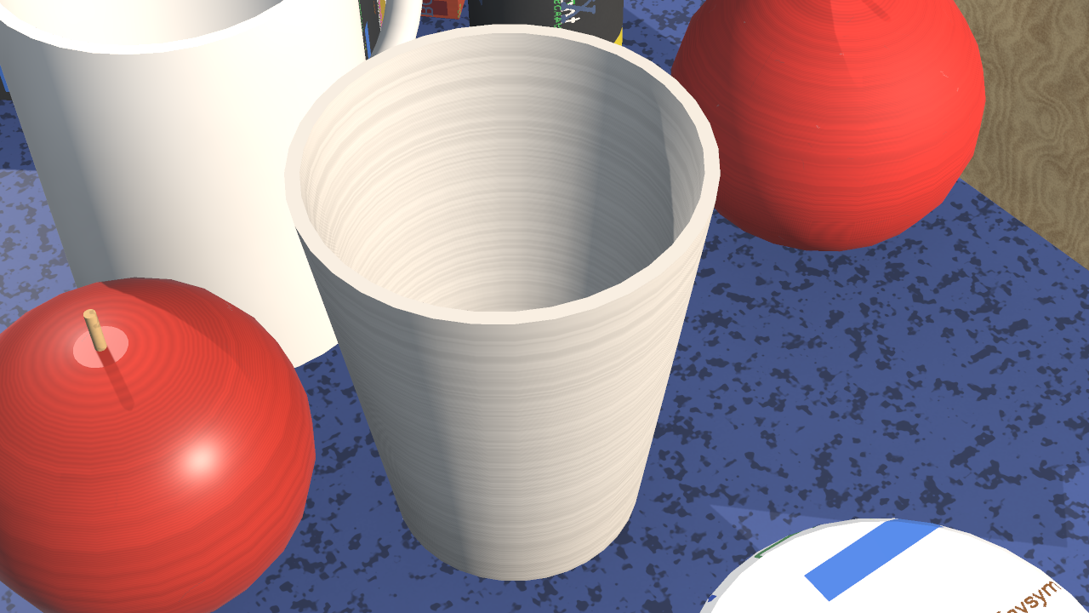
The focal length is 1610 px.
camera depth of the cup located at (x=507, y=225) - 37.5 centimeters
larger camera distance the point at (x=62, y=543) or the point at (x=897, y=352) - the point at (x=897, y=352)
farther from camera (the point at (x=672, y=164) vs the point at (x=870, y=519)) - the point at (x=672, y=164)
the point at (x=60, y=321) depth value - 33.5 centimeters
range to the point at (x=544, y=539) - 35.8 centimeters
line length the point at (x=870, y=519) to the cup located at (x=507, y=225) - 13.6 centimeters
